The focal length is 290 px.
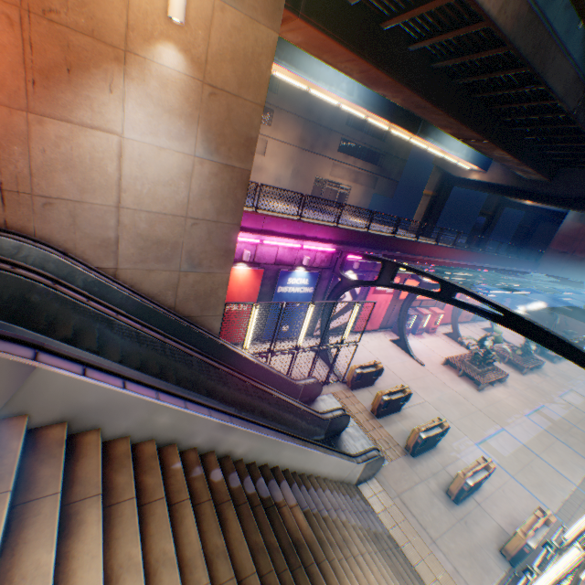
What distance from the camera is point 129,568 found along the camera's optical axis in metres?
3.05

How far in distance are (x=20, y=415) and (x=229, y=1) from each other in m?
8.11

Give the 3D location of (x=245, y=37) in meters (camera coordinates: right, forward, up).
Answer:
(-1.04, 6.45, 5.61)

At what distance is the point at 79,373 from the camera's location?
367cm

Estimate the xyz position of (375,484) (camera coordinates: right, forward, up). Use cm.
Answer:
(298, 1053, -693)

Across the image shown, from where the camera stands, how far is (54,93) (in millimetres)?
5406

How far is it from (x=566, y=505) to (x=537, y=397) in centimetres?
940

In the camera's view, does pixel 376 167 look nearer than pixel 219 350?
No

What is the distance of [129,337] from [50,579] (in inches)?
148

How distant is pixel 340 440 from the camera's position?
1193 cm

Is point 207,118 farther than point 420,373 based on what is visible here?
No

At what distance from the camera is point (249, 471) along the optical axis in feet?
20.0

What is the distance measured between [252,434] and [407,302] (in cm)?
1709

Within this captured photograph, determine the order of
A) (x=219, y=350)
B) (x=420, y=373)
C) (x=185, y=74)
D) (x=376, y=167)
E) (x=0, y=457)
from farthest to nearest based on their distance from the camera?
(x=376, y=167) > (x=420, y=373) > (x=219, y=350) > (x=185, y=74) > (x=0, y=457)

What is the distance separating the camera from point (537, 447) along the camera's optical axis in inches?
585

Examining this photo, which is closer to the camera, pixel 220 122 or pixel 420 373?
pixel 220 122

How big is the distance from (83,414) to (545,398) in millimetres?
26110

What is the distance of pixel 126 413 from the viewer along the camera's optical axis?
13.6ft

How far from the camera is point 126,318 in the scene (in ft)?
19.0

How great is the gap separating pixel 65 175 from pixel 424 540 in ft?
45.6

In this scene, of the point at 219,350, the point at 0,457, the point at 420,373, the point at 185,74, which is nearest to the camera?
the point at 0,457

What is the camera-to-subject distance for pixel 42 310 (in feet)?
15.6

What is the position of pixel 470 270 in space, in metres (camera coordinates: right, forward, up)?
(10.26, 16.88, 1.29)
